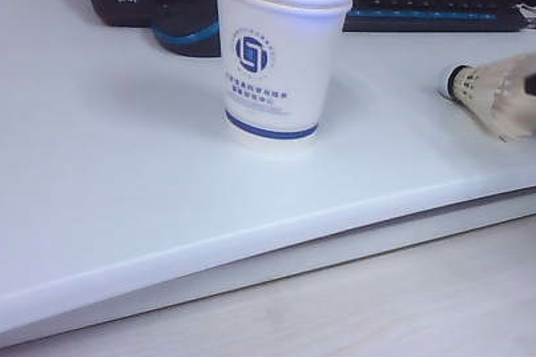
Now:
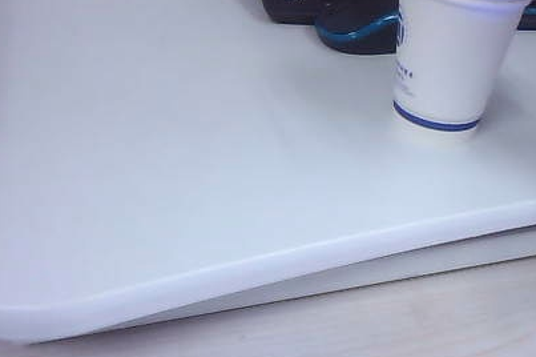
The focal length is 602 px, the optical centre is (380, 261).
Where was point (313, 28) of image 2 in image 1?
[150, 31]
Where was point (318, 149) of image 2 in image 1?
[154, 157]
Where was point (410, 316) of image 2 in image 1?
[264, 321]
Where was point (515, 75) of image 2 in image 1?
[362, 76]
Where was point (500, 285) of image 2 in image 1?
[356, 282]
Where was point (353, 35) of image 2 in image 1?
[193, 37]
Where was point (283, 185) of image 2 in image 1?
[114, 196]
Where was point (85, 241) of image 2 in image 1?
out of view
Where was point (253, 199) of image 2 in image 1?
[79, 213]
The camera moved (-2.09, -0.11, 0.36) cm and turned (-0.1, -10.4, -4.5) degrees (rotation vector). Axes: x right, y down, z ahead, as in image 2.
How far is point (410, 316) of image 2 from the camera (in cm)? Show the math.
Same point in image 1: (264, 321)
Lens distortion: small
Corrected for the turn = (264, 321) rotated by (0.1, 10.4, 4.5) degrees = (370, 314)
Shift in x = 370 - 410 = -40 px
Pixels from centre = 370 - 380 = -10 px
Depth = (focal length · move right - pixels from centre · move ahead) / shift = (602 · (-2.09) - (-10) · 0.36) / (-40) = (-1258.18 - (-3.6)) / (-40) = -1254.58 / (-40) = 31.4 cm
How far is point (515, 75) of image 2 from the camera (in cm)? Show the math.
Same point in image 1: (362, 76)
Lens distortion: small
Corrected for the turn = (362, 76) rotated by (0.1, 10.4, 4.5) degrees = (487, 76)
Shift in x = 487 - 515 = -28 px
Pixels from centre = 487 - 380 = 107 px
Depth = (focal length · move right - pixels from centre · move ahead) / shift = (602 · (-2.09) - 107 · 0.36) / (-28) = (-1258.18 - 38.52) / (-28) = -1296.7 / (-28) = 46.3 cm
